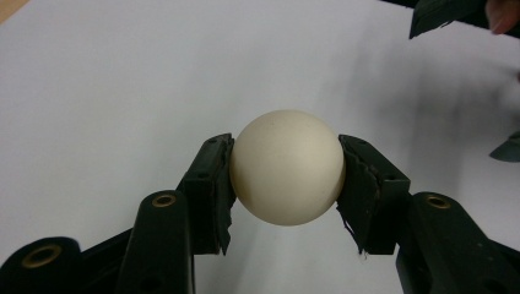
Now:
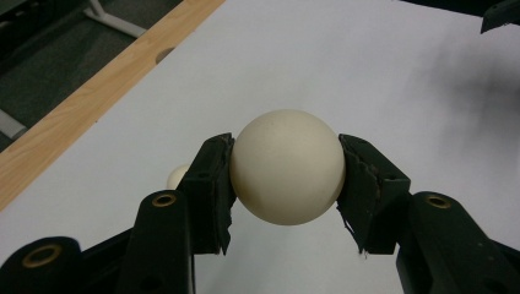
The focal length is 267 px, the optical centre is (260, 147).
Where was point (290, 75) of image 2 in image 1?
[143, 109]
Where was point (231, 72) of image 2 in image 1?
[45, 110]
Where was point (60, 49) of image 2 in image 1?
out of view
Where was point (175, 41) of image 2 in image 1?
out of view
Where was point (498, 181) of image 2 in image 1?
hidden
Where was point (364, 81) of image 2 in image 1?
[257, 111]
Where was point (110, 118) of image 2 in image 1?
out of view
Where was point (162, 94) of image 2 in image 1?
out of view
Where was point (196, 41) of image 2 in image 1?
out of view
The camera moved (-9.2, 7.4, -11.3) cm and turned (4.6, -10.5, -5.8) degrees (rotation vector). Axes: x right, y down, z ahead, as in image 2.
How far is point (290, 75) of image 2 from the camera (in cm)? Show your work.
In image 1: (143, 109)
Lens distortion: small
With the camera's turn undone = (143, 109) rotated by (-4.6, 10.5, 5.8) degrees = (201, 124)
Shift in x = 201 − 290 = -89 px
Pixels from centre = 201 − 260 = -59 px
Depth = (focal length × move right − pixels from centre × move ahead) ÷ shift = (267 × (-9.2) − (-59) × (-11.3)) ÷ (-89) = (-2456.4 − 666.7) ÷ (-89) = -3123.1 ÷ (-89) = 35.1 cm
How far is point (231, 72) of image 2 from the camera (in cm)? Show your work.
In image 1: (45, 110)
Lens distortion: small
With the camera's turn undone = (45, 110) rotated by (-4.6, 10.5, 5.8) degrees = (121, 118)
Shift in x = 121 − 231 = -110 px
Pixels from centre = 121 − 260 = -139 px
Depth = (focal length × move right − pixels from centre × move ahead) ÷ shift = (267 × (-9.2) − (-139) × (-11.3)) ÷ (-110) = (-2456.4 − 1570.7) ÷ (-110) = -4027.1 ÷ (-110) = 36.6 cm
